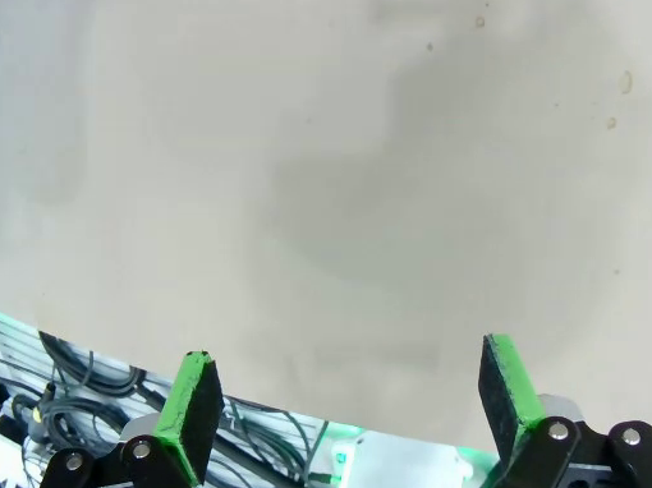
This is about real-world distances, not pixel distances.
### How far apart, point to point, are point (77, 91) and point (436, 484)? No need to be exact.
About 53 cm

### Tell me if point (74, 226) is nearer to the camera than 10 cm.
Nope

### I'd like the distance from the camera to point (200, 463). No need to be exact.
About 11 cm

